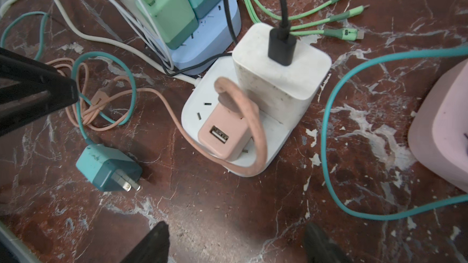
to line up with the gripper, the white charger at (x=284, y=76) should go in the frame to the left.
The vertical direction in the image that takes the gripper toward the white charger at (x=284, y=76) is up.
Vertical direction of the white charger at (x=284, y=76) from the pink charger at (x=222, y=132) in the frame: up
